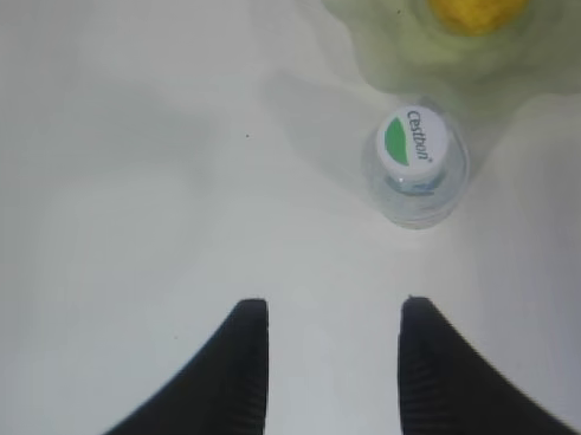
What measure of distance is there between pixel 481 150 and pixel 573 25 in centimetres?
10.9

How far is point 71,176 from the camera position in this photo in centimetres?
47.6

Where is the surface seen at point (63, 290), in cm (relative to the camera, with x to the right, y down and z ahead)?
(-17.6, 5.6, 46.9)

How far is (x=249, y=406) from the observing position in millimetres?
100

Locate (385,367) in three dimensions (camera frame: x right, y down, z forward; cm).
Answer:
(6.7, 10.5, 41.2)

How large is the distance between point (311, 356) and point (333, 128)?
0.168 metres

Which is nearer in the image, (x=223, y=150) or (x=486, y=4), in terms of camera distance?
(x=486, y=4)

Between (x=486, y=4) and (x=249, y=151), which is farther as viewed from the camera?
(x=249, y=151)

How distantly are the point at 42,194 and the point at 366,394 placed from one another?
297 millimetres

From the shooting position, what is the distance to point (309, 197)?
435 millimetres

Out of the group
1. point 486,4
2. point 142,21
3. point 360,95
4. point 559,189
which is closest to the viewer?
point 486,4

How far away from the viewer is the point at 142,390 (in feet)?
1.471

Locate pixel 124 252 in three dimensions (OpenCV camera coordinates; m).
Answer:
(-0.128, 0.027, 0.461)

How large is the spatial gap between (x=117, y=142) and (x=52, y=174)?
0.195 ft

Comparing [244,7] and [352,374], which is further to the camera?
[244,7]

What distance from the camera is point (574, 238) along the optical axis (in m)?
0.393

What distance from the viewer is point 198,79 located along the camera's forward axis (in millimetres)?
462

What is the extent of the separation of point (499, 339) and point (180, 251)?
0.241 m

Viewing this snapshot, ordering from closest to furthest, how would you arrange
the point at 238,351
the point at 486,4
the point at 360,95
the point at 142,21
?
the point at 238,351 < the point at 486,4 < the point at 360,95 < the point at 142,21

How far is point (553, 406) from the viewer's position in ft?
1.269

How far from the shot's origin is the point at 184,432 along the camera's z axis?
2.96 inches

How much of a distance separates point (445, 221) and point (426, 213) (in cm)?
10.9

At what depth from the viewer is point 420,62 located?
424mm
